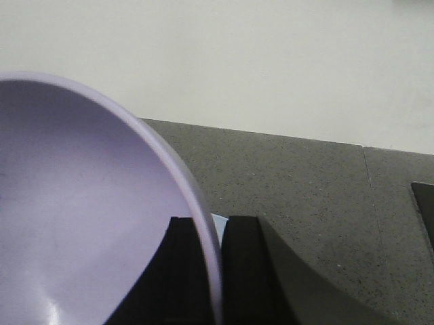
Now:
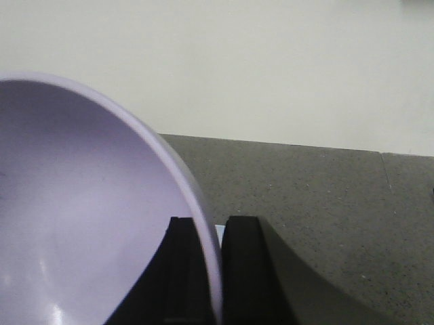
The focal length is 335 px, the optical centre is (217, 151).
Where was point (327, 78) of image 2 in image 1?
[315, 70]
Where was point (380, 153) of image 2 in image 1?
[362, 147]
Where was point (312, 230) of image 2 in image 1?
[291, 219]
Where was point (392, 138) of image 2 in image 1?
[375, 132]
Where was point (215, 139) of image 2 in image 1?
[201, 127]
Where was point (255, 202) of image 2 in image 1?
[238, 190]
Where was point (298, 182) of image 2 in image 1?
[281, 172]
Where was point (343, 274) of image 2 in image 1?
[319, 263]
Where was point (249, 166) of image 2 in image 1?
[234, 154]
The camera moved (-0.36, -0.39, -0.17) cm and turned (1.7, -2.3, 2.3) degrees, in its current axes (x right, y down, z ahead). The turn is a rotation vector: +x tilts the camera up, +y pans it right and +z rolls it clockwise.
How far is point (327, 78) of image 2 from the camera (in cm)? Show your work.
Same point in image 1: (315, 70)
Lens distortion: small
With the camera's turn undone = (315, 70) rotated by (-1.7, 2.3, -2.3) degrees = (326, 75)
Parallax in y = 75 − 78 = -3 px, too small to triangulate
Depth by eye ≈ 59.0 cm
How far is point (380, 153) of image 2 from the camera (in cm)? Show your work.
Same point in image 1: (362, 147)
Lens distortion: small
With the camera's turn undone = (362, 147) rotated by (-1.7, 2.3, -2.3) degrees = (378, 151)
Parallax in x = 378 − 380 = -2 px, too small to triangulate
Depth by eye ≈ 62.3 cm
